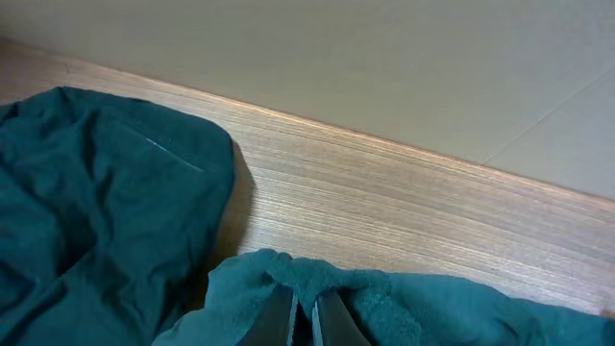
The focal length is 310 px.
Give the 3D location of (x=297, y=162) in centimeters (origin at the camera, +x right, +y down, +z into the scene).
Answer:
(-1.5, -1.6, 46.4)

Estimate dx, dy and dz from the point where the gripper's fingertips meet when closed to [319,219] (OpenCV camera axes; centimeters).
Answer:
(1.7, 2.9, 33.1)

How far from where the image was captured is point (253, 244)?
403 millimetres

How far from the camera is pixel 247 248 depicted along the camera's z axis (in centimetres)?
40.0

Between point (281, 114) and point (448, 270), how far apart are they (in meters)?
0.332

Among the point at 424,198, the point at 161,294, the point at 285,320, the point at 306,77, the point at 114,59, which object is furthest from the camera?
the point at 114,59

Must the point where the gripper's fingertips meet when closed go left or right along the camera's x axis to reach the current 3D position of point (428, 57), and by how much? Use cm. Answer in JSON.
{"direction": "right", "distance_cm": 13.5}

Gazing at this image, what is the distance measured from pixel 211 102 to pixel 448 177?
0.390 meters

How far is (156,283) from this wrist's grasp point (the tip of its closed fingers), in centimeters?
25.1

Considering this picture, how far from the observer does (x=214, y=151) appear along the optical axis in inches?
15.49

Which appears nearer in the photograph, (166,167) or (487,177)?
(166,167)

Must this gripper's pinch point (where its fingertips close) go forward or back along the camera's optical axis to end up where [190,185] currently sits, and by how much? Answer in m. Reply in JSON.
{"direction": "forward", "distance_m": 0.257}

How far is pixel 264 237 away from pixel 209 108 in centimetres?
23.1

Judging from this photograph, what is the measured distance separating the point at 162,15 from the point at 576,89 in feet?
1.603

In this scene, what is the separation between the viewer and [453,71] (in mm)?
352

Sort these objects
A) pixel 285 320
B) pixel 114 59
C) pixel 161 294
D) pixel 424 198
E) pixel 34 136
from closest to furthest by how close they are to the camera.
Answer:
pixel 285 320, pixel 161 294, pixel 34 136, pixel 424 198, pixel 114 59

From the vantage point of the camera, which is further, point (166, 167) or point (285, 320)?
point (166, 167)

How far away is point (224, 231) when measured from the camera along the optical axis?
1.339 ft

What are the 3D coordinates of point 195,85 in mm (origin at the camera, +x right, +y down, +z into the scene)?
(-182, -144, 504)

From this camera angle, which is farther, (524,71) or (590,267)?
(590,267)

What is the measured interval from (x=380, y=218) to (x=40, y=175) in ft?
1.289

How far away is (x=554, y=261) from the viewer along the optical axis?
0.427m

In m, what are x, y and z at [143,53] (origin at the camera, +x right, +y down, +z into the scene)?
(-0.249, -0.182, 0.468)

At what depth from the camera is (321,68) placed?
0.401m

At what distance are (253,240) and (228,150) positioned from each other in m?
0.122

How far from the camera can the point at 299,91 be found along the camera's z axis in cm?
45.2

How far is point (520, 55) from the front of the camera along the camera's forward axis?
31.4cm
